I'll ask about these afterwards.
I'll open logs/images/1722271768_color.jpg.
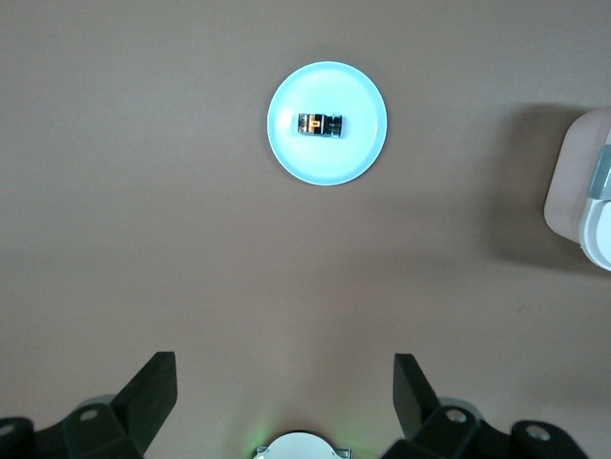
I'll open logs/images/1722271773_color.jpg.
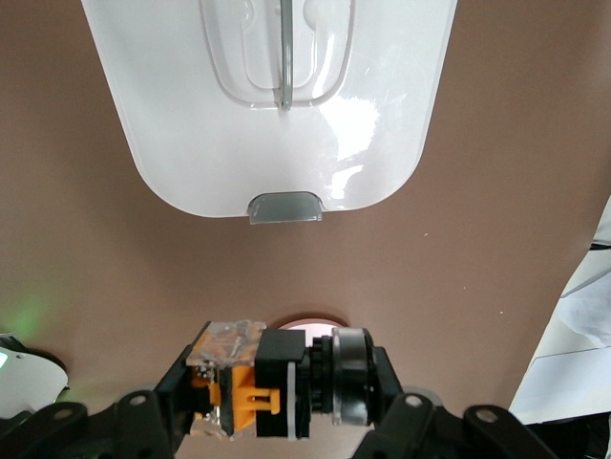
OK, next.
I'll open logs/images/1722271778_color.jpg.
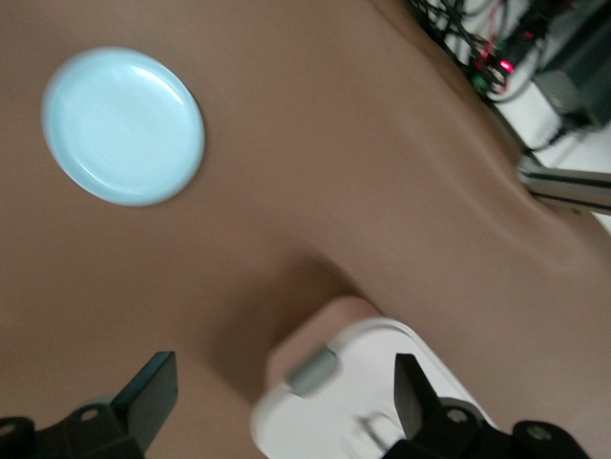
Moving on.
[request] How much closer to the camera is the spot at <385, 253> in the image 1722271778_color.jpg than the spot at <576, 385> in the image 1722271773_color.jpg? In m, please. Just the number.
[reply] 0.410
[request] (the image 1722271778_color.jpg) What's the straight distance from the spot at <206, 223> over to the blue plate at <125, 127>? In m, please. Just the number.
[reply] 0.160
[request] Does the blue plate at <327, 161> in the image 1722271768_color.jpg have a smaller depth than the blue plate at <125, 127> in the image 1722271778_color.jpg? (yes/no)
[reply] No
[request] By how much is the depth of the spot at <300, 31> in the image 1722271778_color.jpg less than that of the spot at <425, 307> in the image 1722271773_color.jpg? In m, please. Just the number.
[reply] 0.203
